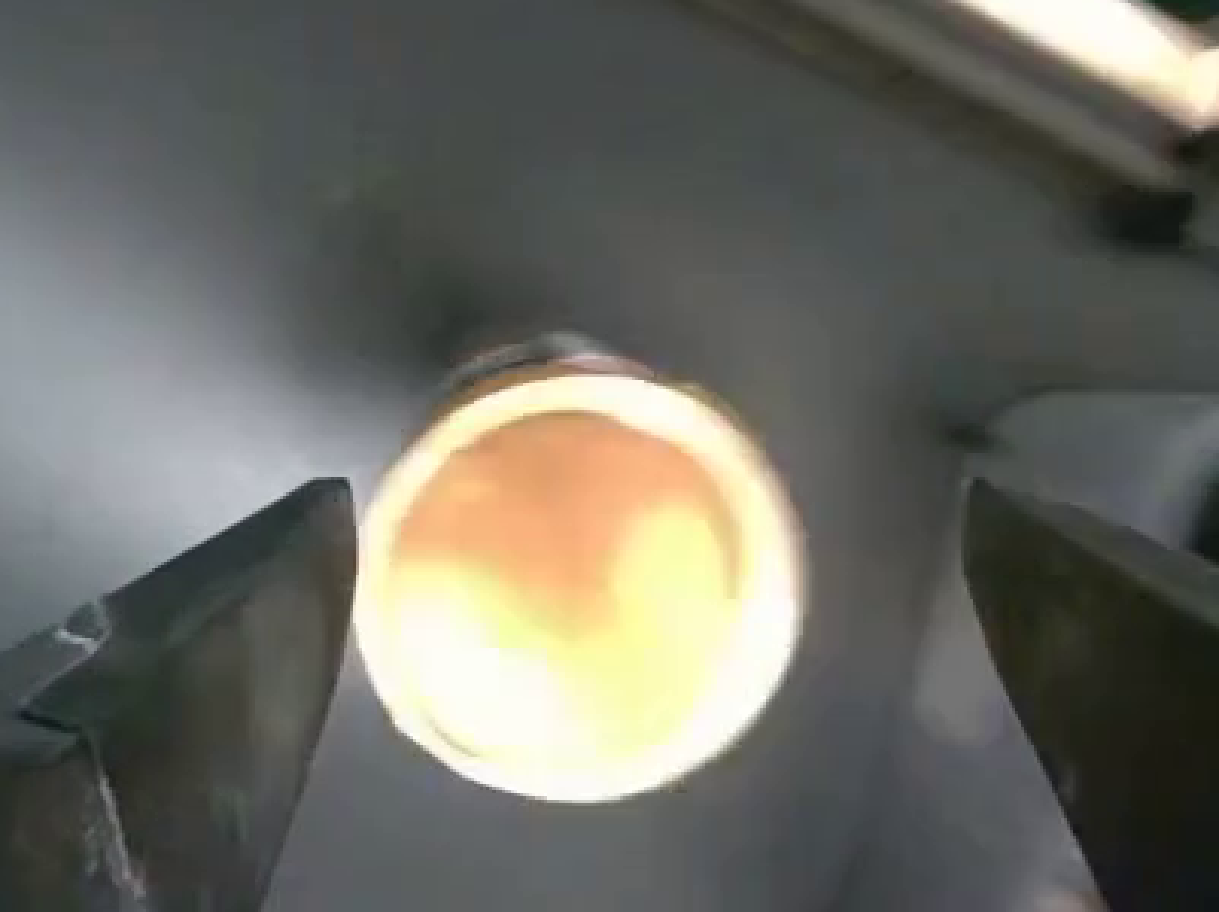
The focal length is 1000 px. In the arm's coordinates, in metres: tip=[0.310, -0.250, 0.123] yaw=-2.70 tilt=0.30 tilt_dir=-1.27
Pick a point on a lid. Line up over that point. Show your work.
Lid: at (582, 566)
Going straight down, the gripper lands at: (658, 483)
Offset right in the image ≈ -0.010 m
Offset up in the image ≈ -0.013 m
Image right, in the arm's axes = (cos(yaw), sin(yaw)) = (cos(-2.70), sin(-2.70)) = (-0.904, -0.427)
Image up, in the arm's axes = (-sin(yaw), cos(yaw)) = (0.427, -0.904)
Move = offset right × image right + offset up × image up = -0.010 × (-0.904, -0.427) + (-0.013) × (0.427, -0.904) = (0.003, 0.016) m
Target = tip + move = (0.310, -0.250) + (0.003, 0.016) = (0.313, -0.234) m
Distance to move = √(0.003² + 0.016²) = 0.016 m
Already lined up (within 0.02 m)? 0.016 < 0.02, so yes
